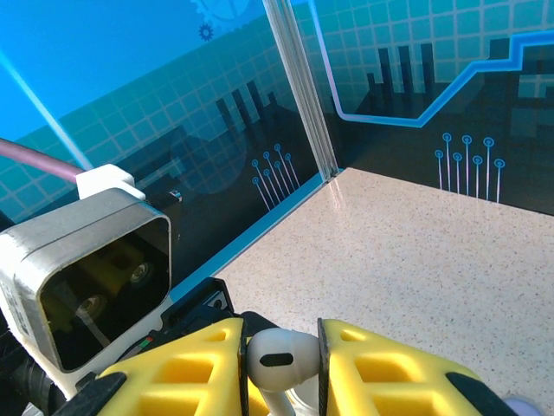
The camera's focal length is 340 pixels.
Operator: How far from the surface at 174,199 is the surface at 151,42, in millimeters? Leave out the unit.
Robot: 608
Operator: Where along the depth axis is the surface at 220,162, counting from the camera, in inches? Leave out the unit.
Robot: 30.2
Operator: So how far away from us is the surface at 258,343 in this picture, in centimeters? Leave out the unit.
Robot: 7.9
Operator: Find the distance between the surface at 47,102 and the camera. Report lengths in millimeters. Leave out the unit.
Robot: 549
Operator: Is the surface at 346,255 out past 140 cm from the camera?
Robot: Nope
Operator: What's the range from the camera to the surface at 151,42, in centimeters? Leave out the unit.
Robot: 61.8
